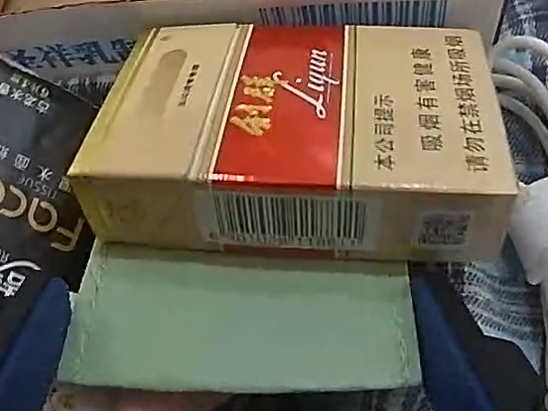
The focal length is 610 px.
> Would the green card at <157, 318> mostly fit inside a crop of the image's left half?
yes
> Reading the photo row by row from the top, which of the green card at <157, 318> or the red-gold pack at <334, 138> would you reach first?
the red-gold pack
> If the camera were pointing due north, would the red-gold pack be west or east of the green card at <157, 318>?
east
